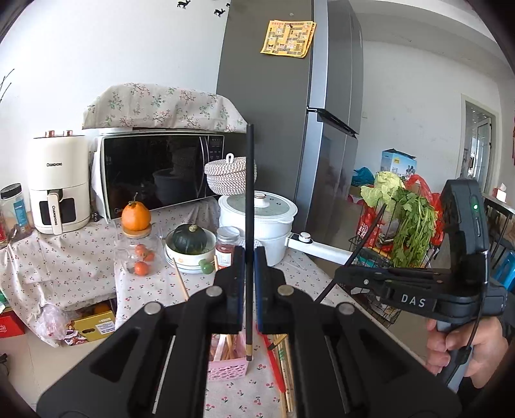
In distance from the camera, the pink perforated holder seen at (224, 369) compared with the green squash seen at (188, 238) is closer.
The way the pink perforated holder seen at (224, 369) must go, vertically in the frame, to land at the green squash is up.
